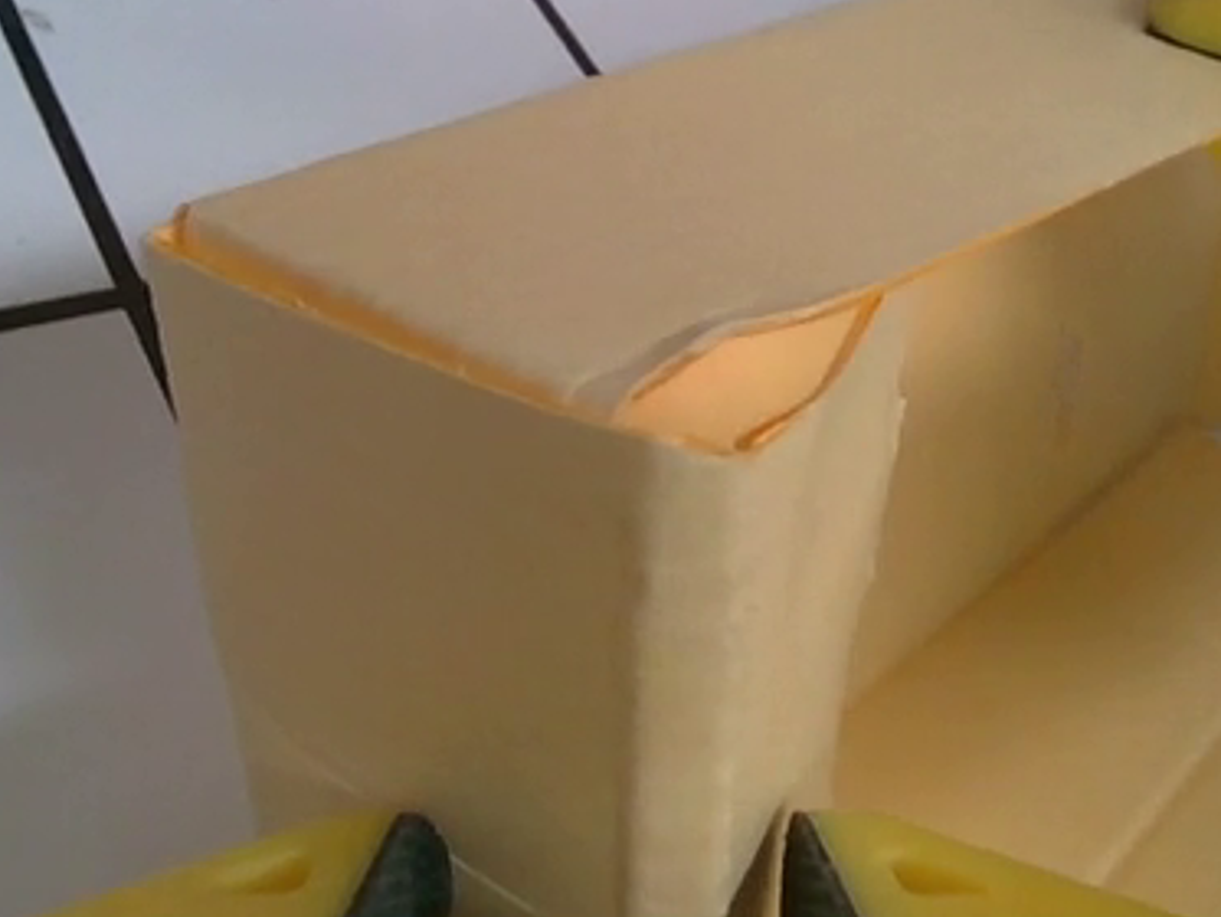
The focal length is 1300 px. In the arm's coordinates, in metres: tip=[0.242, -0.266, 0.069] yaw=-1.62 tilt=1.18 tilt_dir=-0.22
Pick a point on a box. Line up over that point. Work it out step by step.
Box: pixel (531, 555)
Spot straight below the gripper: (605, 868)
Gap right in the image ≈ -0.014 m
Gap up in the image ≈ 0.008 m
Image right, in the arm's axes = (cos(yaw), sin(yaw)) = (cos(-1.62), sin(-1.62)) = (-0.049, -0.999)
Image up, in the arm's axes = (-sin(yaw), cos(yaw)) = (0.999, -0.049)
Move = gap right * image right + gap up * image up = -0.014 * (-0.049, -0.999) + 0.008 * (0.999, -0.049) = (0.009, 0.014) m
New position = tip + move = (0.242, -0.266) + (0.009, 0.014) = (0.251, -0.252) m
Distance to move = sqrt(0.009^2 + 0.014^2) = 0.017 m
Lined up already (within 0.02 m)? 0.017 < 0.02, so yes
